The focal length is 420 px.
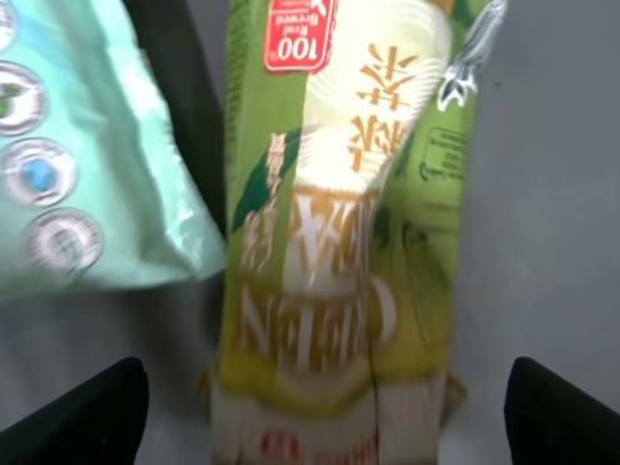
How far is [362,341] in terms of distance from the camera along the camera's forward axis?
8.0cm

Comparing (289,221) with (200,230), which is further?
(200,230)

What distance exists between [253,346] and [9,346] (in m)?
0.08

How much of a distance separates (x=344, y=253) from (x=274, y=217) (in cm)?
1.4

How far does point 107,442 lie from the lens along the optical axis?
0.08m

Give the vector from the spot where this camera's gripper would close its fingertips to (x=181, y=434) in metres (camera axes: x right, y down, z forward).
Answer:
(-0.039, 0.026, 0.029)

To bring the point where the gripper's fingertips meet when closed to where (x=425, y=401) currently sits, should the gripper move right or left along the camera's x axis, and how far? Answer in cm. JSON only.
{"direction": "right", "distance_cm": 2.3}

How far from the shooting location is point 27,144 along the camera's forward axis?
0.286 ft

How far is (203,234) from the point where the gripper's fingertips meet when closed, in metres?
0.04

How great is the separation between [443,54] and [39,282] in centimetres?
9.5

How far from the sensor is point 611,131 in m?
0.12

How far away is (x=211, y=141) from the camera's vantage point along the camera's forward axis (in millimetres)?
112

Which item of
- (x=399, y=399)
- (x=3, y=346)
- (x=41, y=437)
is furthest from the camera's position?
(x=3, y=346)

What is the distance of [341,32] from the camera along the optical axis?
0.07 meters

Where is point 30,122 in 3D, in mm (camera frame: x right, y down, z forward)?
(-58, -23, 87)

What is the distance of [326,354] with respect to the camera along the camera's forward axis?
76 millimetres

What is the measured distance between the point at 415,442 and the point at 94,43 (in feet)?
0.36

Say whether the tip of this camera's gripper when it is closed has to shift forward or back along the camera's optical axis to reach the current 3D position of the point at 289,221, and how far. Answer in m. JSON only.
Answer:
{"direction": "back", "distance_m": 0.024}

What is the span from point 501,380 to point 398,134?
55 mm

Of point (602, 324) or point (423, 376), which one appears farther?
point (602, 324)

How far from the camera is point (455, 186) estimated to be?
0.10 metres

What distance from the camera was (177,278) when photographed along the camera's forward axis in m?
0.10

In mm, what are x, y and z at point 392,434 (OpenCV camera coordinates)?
(17, 41, 85)

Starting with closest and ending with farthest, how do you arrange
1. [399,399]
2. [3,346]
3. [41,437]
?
[41,437]
[399,399]
[3,346]

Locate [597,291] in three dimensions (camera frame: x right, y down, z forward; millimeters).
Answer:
(90, 18, 129)

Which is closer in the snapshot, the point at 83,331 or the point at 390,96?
the point at 390,96
